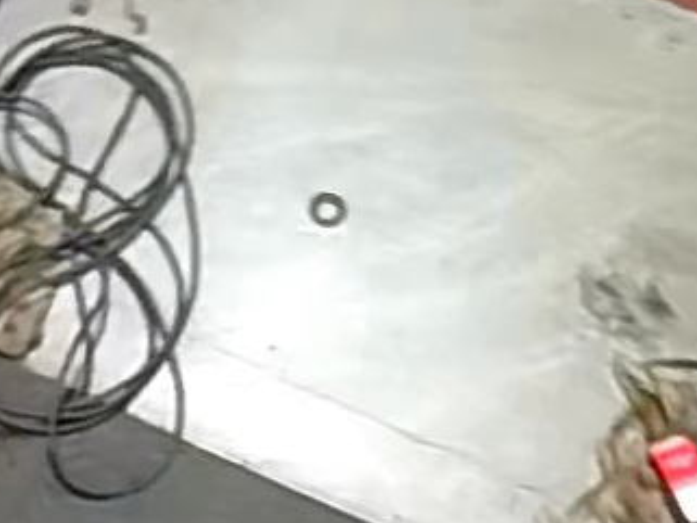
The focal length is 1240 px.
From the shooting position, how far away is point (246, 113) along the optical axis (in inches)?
68.80

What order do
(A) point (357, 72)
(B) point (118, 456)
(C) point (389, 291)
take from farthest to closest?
(A) point (357, 72)
(C) point (389, 291)
(B) point (118, 456)

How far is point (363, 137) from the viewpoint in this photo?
1740mm

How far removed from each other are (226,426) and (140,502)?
0.493ft

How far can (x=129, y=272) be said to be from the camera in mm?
1619

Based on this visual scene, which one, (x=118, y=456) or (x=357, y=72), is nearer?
(x=118, y=456)

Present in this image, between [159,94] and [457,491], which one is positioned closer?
[457,491]

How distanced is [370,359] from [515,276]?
0.219m

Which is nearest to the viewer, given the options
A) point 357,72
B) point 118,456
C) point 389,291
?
point 118,456

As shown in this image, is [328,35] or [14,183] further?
[328,35]

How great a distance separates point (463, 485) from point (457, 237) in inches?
13.20

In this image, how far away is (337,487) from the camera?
5.007 feet

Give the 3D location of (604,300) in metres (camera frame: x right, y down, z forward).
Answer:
(0.342, 0.053, 1.703)

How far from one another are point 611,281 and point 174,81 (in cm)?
67.0

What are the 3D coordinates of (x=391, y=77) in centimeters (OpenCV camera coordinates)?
(6.1, -26.6, 180.3)

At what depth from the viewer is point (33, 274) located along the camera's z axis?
158.6 cm

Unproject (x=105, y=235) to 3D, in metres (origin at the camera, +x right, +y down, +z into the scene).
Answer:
(-0.326, -0.035, 1.640)

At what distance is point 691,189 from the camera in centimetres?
178.1

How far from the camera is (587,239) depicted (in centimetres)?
180.2

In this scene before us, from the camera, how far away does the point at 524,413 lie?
1557 millimetres

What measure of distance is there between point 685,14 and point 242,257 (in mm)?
736

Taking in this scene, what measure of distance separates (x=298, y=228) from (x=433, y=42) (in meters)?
0.372

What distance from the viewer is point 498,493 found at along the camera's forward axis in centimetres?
153.0
